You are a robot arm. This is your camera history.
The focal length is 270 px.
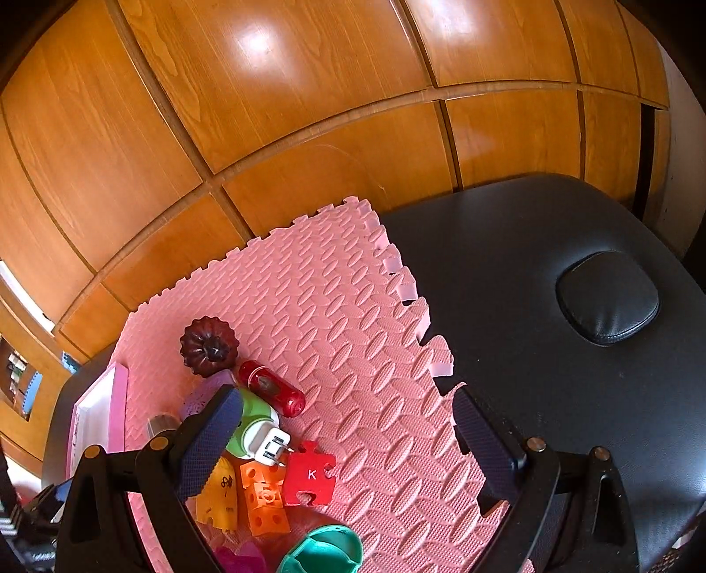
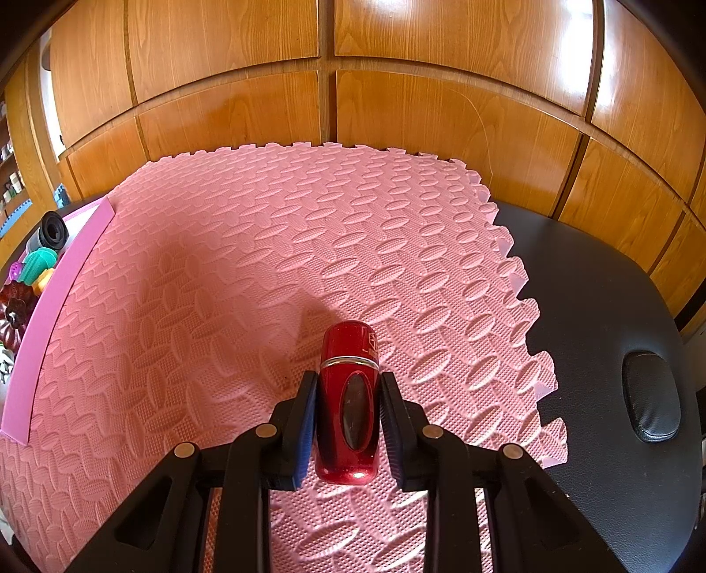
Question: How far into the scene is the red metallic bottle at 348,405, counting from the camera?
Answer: Around 0.099m.

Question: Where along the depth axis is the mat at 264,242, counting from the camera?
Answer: The depth is 0.196m.

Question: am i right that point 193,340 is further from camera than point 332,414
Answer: Yes.

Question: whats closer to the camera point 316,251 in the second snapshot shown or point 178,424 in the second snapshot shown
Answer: Point 178,424 in the second snapshot shown, it seems.

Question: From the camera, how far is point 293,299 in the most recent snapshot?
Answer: 0.162m from the camera.

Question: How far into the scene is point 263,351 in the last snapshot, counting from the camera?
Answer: Maybe 0.139m.

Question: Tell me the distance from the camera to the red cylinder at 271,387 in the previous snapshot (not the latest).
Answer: Looks like 0.204m.

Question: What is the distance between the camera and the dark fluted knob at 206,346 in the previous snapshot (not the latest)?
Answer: About 0.221m from the camera.

